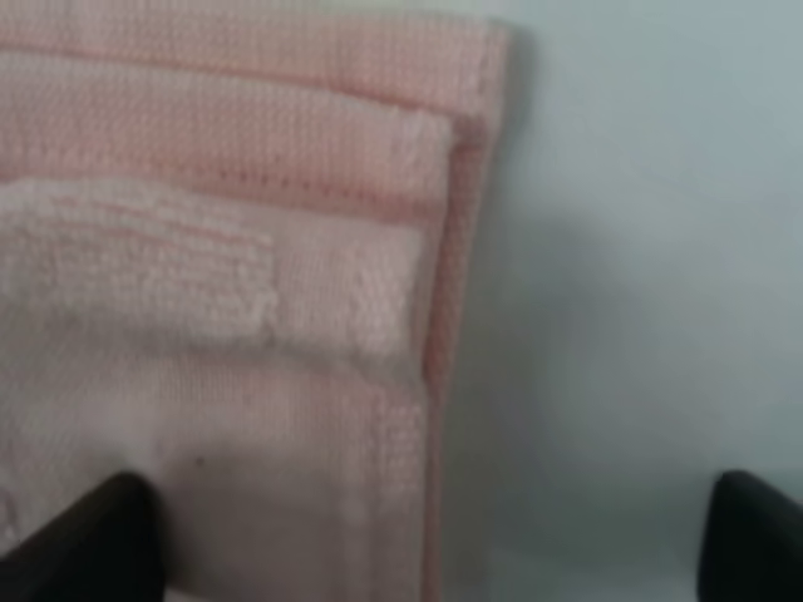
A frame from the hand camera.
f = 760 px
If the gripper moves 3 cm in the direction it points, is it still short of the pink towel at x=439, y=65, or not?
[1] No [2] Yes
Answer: [1] No
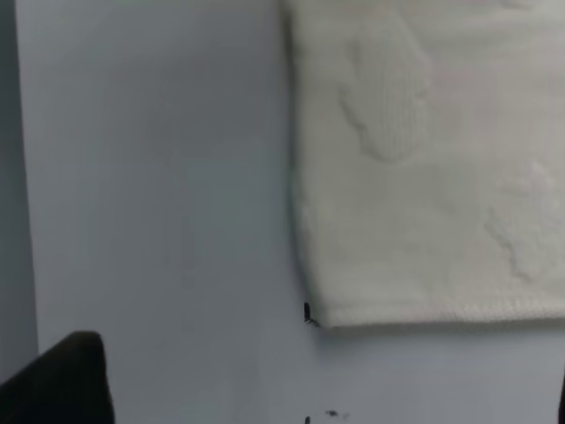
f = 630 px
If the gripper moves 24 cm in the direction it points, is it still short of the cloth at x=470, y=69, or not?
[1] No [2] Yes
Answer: [1] No
